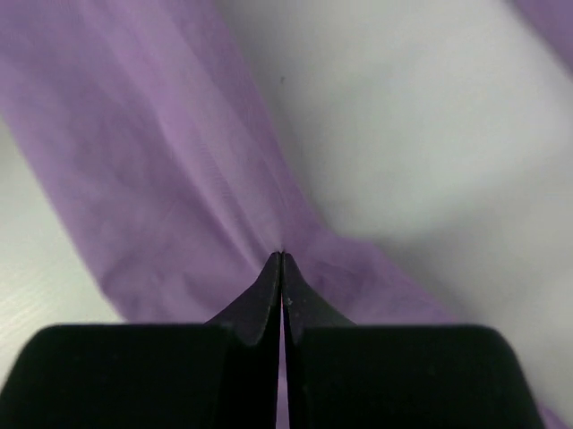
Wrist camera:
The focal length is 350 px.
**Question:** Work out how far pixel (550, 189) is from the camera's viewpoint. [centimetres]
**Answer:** 18.7 centimetres.

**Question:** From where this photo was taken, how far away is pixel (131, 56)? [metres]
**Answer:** 0.195 metres.

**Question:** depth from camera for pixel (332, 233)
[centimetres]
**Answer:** 19.6 centimetres.

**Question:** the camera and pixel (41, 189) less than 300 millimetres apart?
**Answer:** Yep.

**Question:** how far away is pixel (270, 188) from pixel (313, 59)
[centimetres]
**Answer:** 7.7 centimetres.

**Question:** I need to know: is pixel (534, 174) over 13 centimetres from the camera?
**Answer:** Yep.

